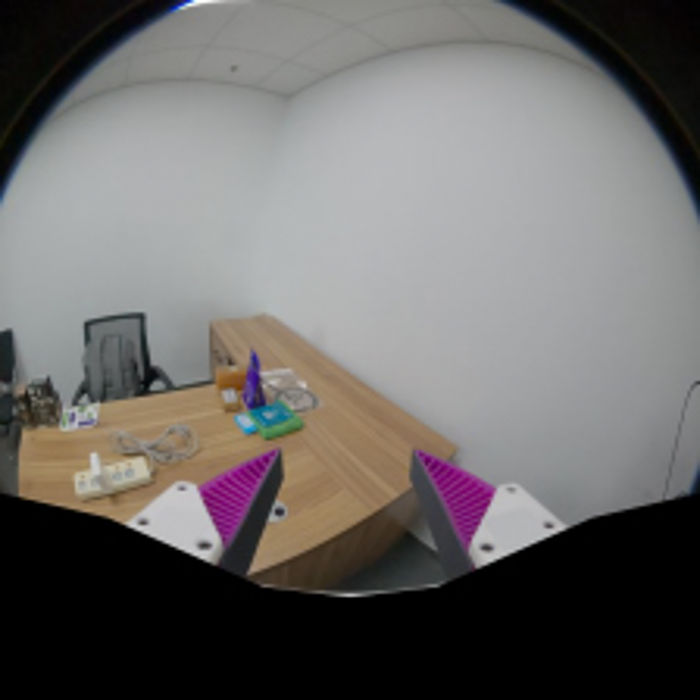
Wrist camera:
Give an estimate of the distance between the spot at pixel column 495, row 282 and the long wooden desk near column 339, row 407. (in m) Reply in plain English. If something is missing from the image, reply can't see it.
The distance of the spot at pixel column 495, row 282 from the long wooden desk near column 339, row 407 is about 0.719m.
Tell me the distance from the camera to the spot at pixel column 414, row 167. (in m) Reply in plain English.
The depth at the spot at pixel column 414, row 167 is 0.926m.
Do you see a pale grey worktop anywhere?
No.
What's the depth to the spot at pixel column 167, row 476 in m? Reply in plain English.
The spot at pixel column 167, row 476 is at a depth of 0.529m.
